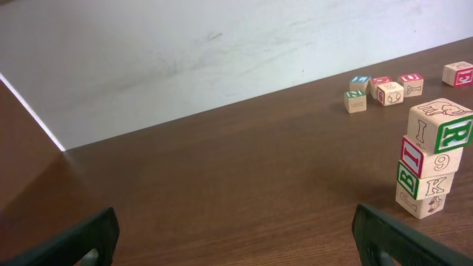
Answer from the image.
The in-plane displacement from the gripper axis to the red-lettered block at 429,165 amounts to 6.4 inches to the right and 1.6 inches down.
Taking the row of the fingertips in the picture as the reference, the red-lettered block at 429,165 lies above it.
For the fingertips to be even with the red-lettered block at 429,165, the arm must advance 3.9 inches.
